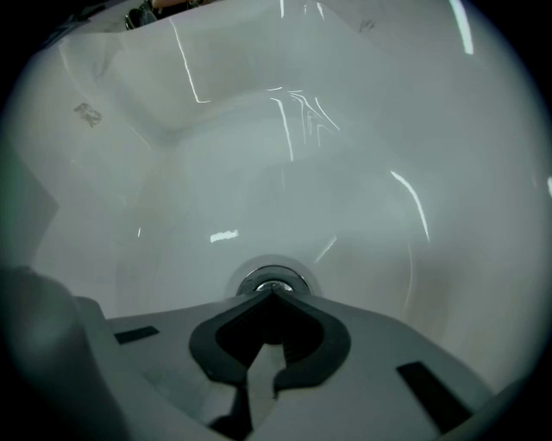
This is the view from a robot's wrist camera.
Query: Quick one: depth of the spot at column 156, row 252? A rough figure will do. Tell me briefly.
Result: Approximately 7 in.
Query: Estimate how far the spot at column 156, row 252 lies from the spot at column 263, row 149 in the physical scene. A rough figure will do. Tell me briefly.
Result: Close to 10 in.
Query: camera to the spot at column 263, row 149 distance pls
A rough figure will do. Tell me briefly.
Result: Around 8 in.
